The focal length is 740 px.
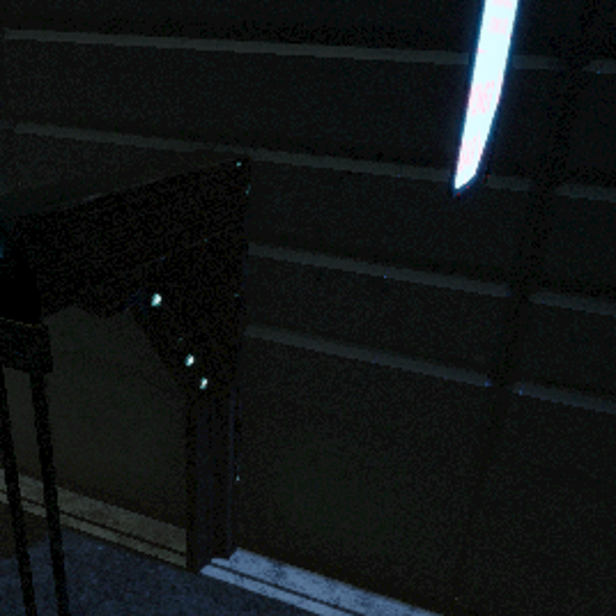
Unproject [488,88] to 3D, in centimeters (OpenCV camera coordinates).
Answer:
(131, -154, 598)

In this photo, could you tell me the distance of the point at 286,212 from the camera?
25.6 feet

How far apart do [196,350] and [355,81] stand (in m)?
2.96

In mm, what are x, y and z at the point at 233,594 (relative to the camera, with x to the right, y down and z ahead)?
(-906, 3511, 8494)

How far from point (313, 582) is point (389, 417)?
8.30 feet

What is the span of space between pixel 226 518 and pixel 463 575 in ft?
9.67

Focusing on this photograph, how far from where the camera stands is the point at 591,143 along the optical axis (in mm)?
6642

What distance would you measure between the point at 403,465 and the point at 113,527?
13.5ft

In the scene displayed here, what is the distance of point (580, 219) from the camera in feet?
22.4

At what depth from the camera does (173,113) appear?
7.99 metres

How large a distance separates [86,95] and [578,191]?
509cm

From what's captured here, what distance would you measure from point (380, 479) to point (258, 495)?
1706 millimetres

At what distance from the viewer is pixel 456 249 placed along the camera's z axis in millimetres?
7270

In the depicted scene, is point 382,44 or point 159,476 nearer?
point 382,44

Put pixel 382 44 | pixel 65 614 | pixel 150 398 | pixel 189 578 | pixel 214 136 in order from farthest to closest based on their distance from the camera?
pixel 150 398 → pixel 189 578 → pixel 214 136 → pixel 382 44 → pixel 65 614

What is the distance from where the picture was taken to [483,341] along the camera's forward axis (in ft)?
24.3

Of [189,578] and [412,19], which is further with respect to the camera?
[189,578]

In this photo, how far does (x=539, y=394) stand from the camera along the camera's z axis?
290 inches

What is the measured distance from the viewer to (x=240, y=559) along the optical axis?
30.0ft

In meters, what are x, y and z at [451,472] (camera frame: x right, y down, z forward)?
(1.59, 1.86, 8.12)

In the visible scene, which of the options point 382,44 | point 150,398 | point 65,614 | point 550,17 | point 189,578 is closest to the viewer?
point 65,614

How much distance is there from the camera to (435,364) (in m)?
7.74
